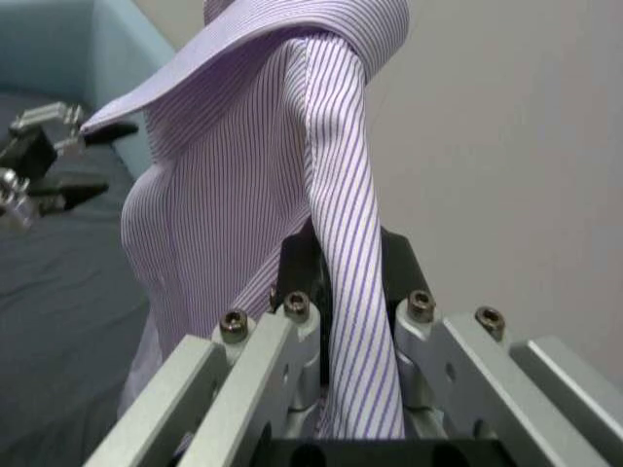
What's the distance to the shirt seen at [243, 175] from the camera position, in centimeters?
About 16.9 centimeters

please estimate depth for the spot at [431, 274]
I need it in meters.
About 0.602 meters

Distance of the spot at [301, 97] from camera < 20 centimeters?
Yes

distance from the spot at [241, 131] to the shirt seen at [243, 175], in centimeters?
About 1.7 centimeters

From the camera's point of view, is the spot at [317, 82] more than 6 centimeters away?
Yes

